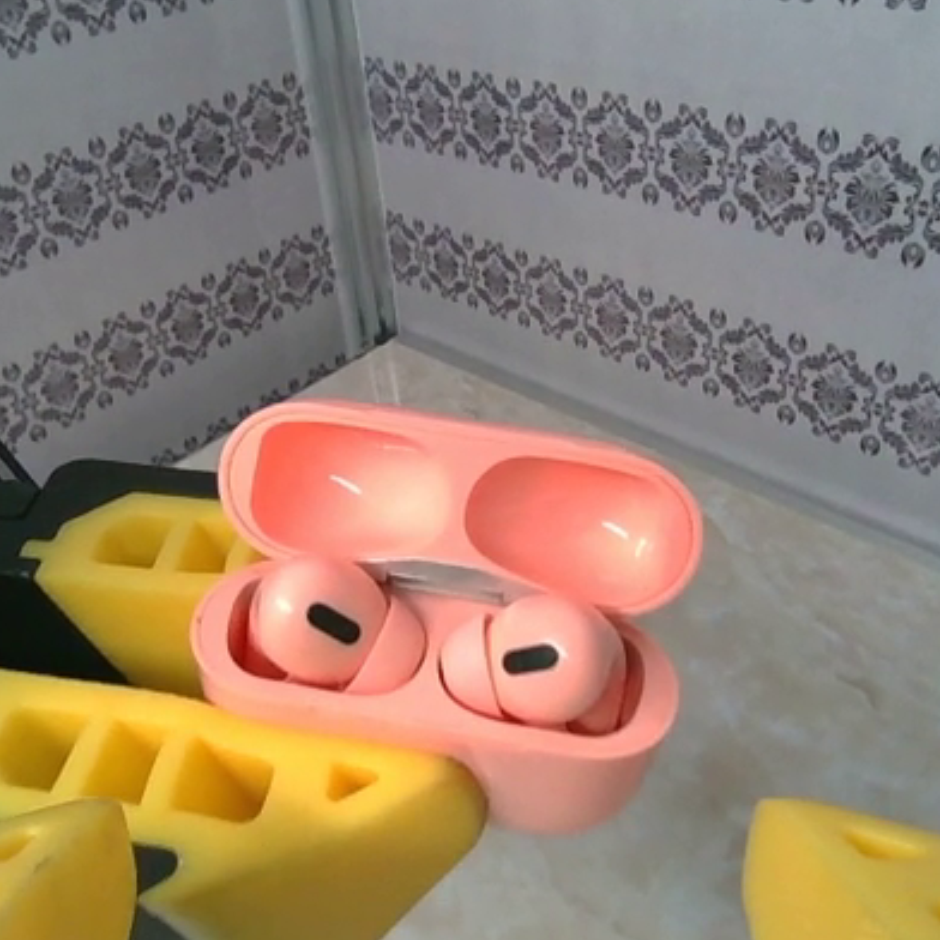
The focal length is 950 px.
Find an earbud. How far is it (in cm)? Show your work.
Pixel: (324, 624)
Opposite edges: (253, 608), (422, 642)
Span in the image = √((422 − 253)² + (642 − 608)²) = 172 px
True span ≈ 2.1 cm
Depth = focal length × true span ÷ span in the image = 950 × 2.1 ÷ 172 = 11.6 cm
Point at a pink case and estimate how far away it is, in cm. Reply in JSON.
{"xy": [586, 521], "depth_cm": 11.8}
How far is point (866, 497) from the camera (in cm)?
63.6
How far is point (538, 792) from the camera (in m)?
0.115
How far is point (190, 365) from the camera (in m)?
0.820
